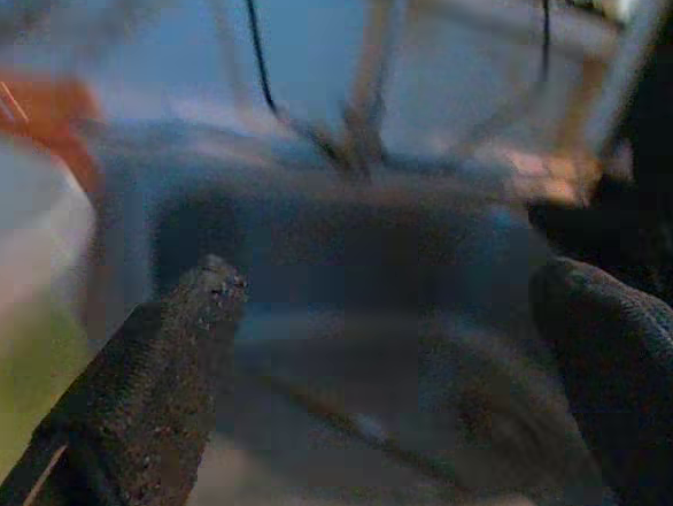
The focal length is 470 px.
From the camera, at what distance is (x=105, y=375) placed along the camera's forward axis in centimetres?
6.4

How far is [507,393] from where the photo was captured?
519mm

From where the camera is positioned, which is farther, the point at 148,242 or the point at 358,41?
the point at 358,41

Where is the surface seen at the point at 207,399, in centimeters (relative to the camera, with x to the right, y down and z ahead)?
(-2.2, 2.5, 8.1)

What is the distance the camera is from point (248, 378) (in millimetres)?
441

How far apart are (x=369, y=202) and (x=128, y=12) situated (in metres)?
0.278

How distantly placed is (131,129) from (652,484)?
1.574ft

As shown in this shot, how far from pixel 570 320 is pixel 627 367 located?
17 mm

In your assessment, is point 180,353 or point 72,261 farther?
point 72,261

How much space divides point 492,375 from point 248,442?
293mm

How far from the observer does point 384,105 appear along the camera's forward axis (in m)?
0.548

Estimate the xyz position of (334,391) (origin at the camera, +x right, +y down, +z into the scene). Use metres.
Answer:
(-0.001, 0.135, 0.460)

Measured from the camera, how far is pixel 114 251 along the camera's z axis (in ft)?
0.939

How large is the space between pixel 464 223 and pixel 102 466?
51.4cm

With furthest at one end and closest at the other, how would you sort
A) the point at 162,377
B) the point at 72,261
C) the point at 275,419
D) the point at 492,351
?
the point at 492,351, the point at 275,419, the point at 72,261, the point at 162,377

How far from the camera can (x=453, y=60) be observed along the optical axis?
0.555 meters

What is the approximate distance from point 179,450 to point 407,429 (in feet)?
1.345

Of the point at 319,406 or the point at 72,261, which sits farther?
the point at 319,406

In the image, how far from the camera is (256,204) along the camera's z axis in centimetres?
43.3

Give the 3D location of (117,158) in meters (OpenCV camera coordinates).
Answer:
(-0.188, -0.081, 0.408)

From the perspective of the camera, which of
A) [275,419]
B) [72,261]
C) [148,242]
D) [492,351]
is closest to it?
[72,261]

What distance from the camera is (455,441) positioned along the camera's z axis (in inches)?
17.73

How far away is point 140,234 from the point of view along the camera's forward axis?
0.311 meters
